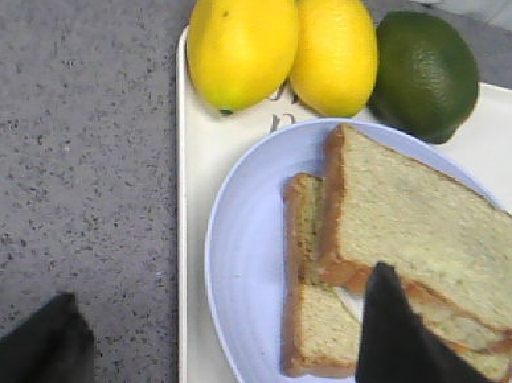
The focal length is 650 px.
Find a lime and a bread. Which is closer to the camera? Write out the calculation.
Lime: pixel (425, 73), depth ≈ 39.7 cm
Bread: pixel (438, 230), depth ≈ 33.9 cm
Comparison: 33.9 < 39.7
Closer to the camera: bread
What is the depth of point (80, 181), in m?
0.340
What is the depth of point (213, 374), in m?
0.319
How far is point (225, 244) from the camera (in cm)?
34.6
